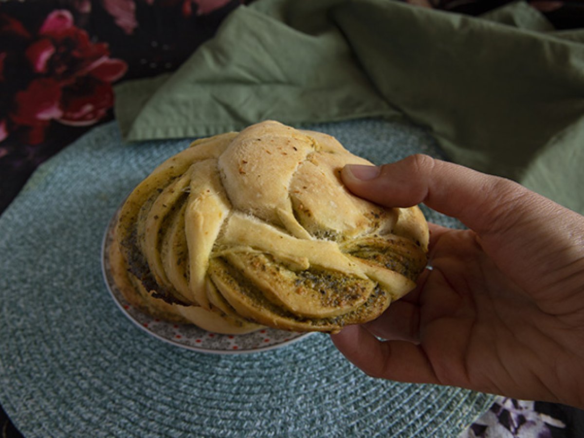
the plate with red dots at <191, 330> ↔ the golden brown crust at <268, 235> distance: 10.8 cm
distance camera to the plate with red dots at <191, 330>: 40.5 cm
the spot at pixel <348, 109> distance from the spot at pixel <419, 57>: 7.2 cm
the spot at pixel <358, 228>–the spot at pixel <253, 138> distance: 7.2 cm
distance camera to the spot at pixel <358, 228>: 34.3 cm
